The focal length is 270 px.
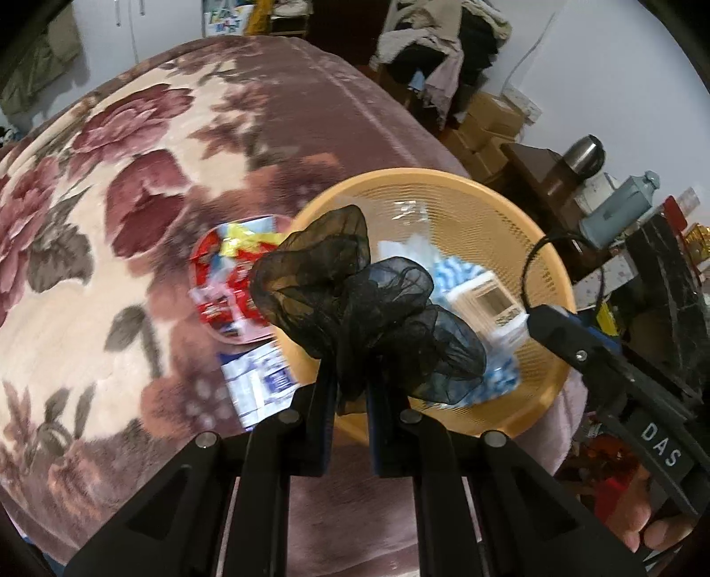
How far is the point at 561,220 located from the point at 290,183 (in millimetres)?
816

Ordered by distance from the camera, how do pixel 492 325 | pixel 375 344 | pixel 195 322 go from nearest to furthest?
pixel 375 344 → pixel 492 325 → pixel 195 322

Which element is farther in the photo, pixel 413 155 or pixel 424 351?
pixel 413 155

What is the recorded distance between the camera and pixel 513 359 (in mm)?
229

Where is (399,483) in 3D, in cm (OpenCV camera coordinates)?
(4.3, 17.5, 21.2)

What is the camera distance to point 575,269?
27.49 inches

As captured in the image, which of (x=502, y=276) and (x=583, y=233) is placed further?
(x=583, y=233)

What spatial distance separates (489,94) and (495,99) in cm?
4.9

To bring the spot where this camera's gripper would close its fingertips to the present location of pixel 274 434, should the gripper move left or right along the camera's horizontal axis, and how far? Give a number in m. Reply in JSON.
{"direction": "left", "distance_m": 0.023}

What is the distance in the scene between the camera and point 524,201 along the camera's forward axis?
989mm

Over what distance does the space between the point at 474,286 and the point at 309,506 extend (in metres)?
0.270

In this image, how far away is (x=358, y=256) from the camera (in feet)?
0.290

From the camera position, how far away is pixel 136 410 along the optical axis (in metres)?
0.211

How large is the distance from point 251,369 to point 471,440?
0.736 ft

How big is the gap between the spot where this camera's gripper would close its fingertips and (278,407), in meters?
0.146

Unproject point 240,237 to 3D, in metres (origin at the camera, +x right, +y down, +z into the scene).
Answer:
(-0.126, -0.066, 0.279)

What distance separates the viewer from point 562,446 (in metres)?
0.256

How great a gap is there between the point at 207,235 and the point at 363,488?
0.308 meters

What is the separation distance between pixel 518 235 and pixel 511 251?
2.1cm

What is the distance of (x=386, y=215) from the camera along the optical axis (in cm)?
27.1

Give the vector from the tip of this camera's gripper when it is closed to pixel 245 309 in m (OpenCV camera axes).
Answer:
(-0.103, -0.023, 0.116)

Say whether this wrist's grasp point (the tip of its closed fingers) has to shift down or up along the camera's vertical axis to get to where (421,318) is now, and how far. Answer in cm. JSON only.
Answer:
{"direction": "up", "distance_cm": 2.7}

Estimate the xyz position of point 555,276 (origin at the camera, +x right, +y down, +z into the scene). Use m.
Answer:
(0.201, -0.021, 0.219)

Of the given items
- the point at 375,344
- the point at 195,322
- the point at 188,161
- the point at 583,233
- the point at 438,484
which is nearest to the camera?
the point at 438,484

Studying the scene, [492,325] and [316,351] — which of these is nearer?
[316,351]

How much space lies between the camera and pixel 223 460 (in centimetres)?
6.3

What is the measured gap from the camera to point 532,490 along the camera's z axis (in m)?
0.045
